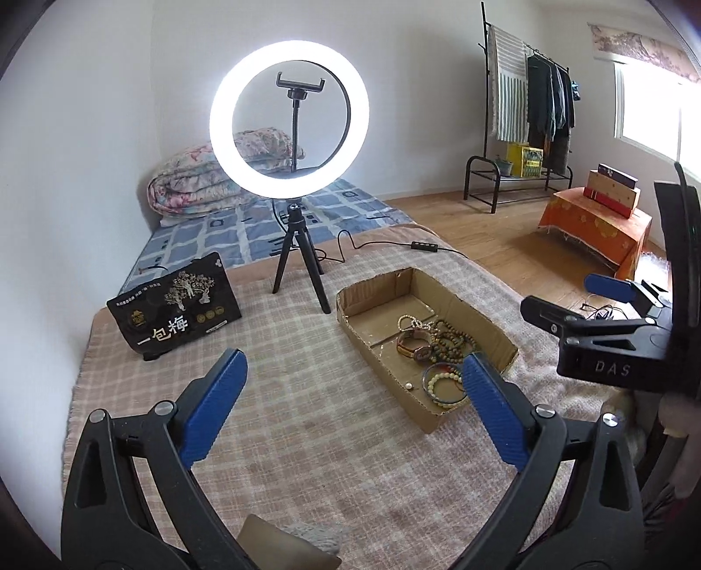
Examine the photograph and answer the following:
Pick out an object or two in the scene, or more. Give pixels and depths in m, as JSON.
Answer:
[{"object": "plaid blanket", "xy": [307, 421], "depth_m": 0.318}]

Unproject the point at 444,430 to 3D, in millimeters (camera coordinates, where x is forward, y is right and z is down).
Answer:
(294, 120, 199)

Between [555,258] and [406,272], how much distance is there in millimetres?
1310

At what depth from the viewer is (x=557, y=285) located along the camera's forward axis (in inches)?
41.03

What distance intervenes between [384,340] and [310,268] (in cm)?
18.7

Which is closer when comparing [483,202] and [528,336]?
[528,336]

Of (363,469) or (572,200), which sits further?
(572,200)

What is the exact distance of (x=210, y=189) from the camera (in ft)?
3.43

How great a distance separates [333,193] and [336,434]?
42.37 inches

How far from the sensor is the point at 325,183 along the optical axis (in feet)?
1.44

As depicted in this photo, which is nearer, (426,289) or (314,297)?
(426,289)

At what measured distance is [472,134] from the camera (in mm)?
1974

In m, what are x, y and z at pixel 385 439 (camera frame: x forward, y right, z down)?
(0.293, 0.043, 0.204)

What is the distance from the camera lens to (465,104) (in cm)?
179.4

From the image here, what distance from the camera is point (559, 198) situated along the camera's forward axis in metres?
1.27

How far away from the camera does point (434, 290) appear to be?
0.46 meters

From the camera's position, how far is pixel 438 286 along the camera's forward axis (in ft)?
1.49

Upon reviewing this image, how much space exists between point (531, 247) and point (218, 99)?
1645mm
